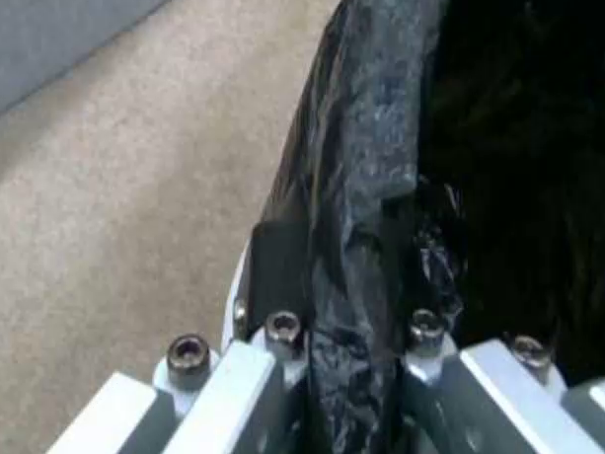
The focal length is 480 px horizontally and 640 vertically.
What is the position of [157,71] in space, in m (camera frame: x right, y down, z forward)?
(-0.160, -0.128, 0.516)

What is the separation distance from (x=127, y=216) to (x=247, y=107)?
0.500 ft

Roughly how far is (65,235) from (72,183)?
0.142 feet

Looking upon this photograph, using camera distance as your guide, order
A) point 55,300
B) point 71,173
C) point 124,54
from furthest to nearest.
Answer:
1. point 124,54
2. point 71,173
3. point 55,300

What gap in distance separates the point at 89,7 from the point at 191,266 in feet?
0.763

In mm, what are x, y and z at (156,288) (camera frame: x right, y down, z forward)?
(-131, 41, 424)

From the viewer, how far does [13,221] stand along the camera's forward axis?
431 mm

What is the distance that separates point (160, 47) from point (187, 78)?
47 millimetres

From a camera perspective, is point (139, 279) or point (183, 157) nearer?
point (139, 279)

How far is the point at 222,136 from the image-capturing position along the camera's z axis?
49.3cm

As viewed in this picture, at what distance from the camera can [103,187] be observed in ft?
1.493

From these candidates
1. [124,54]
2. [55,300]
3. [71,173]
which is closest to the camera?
[55,300]

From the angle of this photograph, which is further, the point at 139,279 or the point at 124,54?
the point at 124,54

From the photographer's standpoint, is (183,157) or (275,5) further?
(275,5)

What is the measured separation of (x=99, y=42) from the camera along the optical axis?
0.510 meters

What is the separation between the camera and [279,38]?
55.3 centimetres

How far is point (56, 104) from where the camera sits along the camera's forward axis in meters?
0.485

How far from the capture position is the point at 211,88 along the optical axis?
0.516 metres

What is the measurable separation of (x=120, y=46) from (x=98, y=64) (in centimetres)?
3.0

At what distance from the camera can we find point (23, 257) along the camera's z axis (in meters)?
0.419

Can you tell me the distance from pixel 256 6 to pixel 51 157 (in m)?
0.265

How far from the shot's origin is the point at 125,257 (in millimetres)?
431

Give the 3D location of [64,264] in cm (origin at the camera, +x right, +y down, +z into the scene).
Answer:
(-21.5, 2.6, 42.1)
